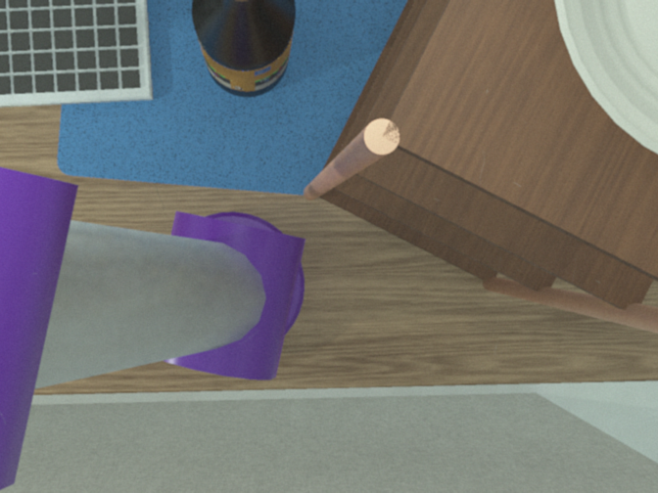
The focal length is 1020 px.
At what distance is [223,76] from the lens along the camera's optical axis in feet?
2.73

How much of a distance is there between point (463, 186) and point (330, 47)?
39.7 cm

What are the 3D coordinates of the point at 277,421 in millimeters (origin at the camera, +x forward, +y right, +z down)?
(1410, -71, 242)

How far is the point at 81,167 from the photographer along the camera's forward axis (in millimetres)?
918

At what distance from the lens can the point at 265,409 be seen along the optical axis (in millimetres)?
1505

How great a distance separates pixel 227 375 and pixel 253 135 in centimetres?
28.3

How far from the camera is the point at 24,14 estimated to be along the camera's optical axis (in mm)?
896

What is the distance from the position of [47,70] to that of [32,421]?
0.69 meters

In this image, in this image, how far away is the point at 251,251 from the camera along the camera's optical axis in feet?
2.36

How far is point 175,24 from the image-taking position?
3.024ft

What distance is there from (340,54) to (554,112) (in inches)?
21.99

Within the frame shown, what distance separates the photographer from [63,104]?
35.94 inches

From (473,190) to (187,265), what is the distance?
0.17 m

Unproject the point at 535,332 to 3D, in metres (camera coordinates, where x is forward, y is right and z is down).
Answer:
(0.948, 0.191, 0.079)

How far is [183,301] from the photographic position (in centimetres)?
54.0

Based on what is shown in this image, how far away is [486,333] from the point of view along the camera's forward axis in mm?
945

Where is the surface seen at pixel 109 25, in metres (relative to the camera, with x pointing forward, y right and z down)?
(0.904, -0.196, -0.197)
